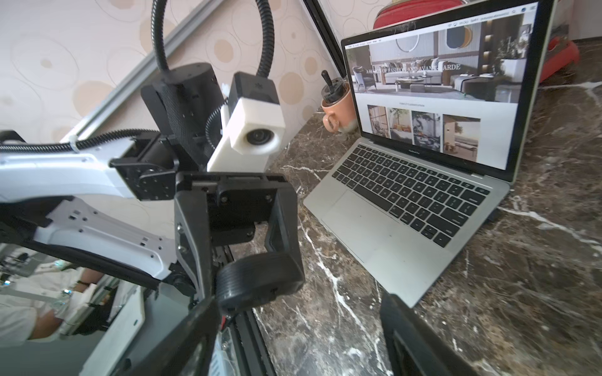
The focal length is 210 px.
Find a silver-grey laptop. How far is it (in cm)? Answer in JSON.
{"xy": [444, 72], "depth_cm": 27.9}
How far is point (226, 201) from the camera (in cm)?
18.1
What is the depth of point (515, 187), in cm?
28.4
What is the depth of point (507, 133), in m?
0.255
